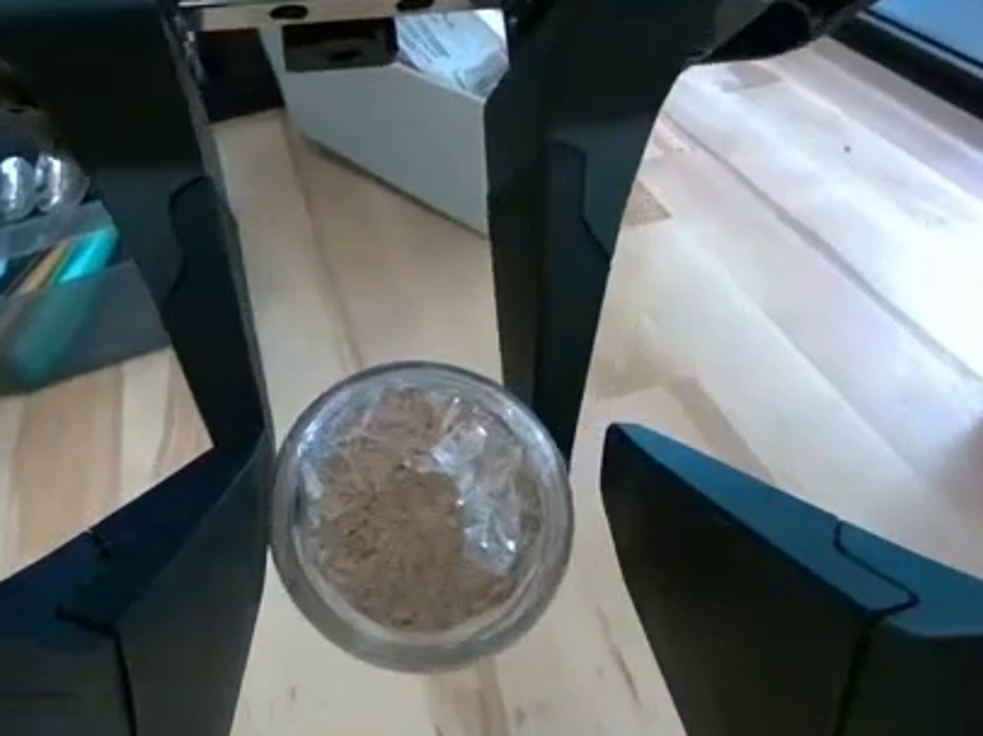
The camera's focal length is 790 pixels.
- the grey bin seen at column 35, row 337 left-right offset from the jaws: 6 inches to the left
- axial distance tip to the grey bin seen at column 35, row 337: 8 inches
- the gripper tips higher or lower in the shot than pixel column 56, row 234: lower
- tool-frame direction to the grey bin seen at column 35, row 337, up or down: down
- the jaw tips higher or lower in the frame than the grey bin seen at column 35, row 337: lower
